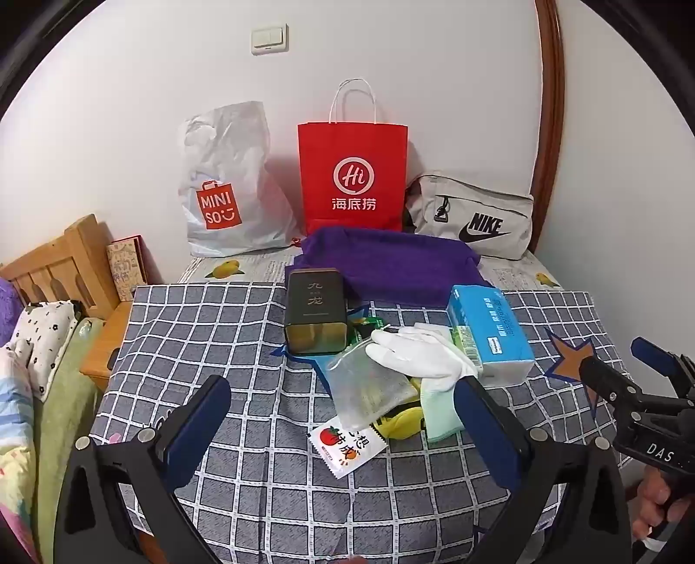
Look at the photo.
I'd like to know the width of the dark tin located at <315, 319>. 0.078 m.
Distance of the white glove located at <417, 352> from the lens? 0.278 m.
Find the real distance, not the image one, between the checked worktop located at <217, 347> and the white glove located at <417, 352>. 0.276 m.
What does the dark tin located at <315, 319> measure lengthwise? 0.130 m.
